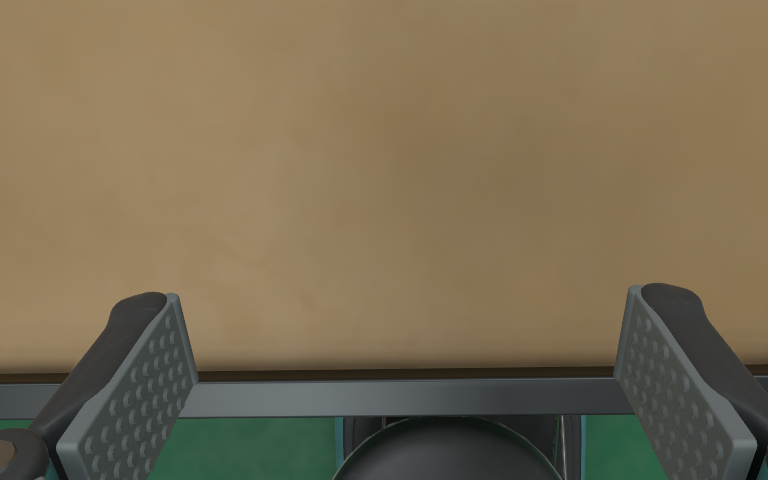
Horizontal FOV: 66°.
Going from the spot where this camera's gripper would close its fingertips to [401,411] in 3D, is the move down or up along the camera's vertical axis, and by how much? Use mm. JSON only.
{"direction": "down", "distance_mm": 62}

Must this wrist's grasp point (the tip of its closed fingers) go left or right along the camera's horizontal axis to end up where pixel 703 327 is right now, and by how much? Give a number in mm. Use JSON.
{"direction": "right", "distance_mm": 56}

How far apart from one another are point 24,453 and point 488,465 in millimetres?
677

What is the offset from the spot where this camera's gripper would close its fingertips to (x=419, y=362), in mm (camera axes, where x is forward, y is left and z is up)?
(165, -14, -41)

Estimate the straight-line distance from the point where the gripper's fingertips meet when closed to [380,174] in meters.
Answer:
0.160

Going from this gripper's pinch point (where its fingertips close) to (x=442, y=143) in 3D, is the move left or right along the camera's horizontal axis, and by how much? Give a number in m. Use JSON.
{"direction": "right", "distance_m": 0.024}

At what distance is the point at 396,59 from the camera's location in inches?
10.93

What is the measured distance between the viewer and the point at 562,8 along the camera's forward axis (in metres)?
0.271

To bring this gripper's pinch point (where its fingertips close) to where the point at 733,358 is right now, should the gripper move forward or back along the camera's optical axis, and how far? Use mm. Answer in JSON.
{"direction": "back", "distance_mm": 30}

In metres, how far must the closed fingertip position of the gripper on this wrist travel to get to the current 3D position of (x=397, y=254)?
0.157

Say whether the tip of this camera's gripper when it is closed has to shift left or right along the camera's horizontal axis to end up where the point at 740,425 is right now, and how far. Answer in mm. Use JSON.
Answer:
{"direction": "right", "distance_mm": 50}

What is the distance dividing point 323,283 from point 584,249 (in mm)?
128

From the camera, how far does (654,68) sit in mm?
274

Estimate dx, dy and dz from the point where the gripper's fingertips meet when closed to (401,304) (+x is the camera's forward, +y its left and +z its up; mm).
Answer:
(160, -5, -11)

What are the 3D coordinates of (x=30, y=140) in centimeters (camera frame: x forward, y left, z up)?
(29.0, 17.2, 4.8)

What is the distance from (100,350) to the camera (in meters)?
0.113

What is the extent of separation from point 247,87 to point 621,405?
0.233 meters

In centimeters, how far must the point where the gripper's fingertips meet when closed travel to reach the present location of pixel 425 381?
15.8

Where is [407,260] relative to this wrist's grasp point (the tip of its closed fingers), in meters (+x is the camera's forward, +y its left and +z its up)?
(0.157, -0.008, 0.011)

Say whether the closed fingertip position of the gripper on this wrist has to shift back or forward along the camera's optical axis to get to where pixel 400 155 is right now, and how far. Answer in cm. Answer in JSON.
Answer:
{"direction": "forward", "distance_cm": 14.9}
